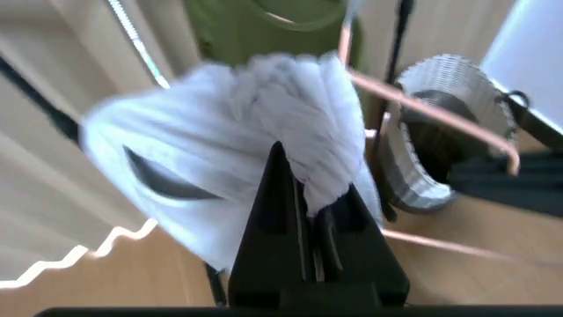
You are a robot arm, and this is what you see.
Q1. distance from camera to point <426, 148>?
a) 262.7 centimetres
b) 125.0 centimetres
A1. b) 125.0 centimetres

Q2. how far between point <456, 93> and point <103, 259>
a) 525.5 centimetres
b) 87.3 centimetres
c) 288.8 centimetres
d) 158.8 centimetres
A2. d) 158.8 centimetres

Q3. Determine the distance from point <332, 15> to point <389, 24>.
a) 36.4 centimetres
b) 65.7 centimetres
A3. b) 65.7 centimetres

Q4. the depth at point <456, 93>?
a) 105.9 centimetres
b) 22.3 centimetres
c) 10.2 centimetres
d) 48.6 centimetres
A4. a) 105.9 centimetres

Q5. Point <21, 195> and point <103, 259>: which one is nearer to the camera?
a) point <103, 259>
b) point <21, 195>
A5. b) point <21, 195>

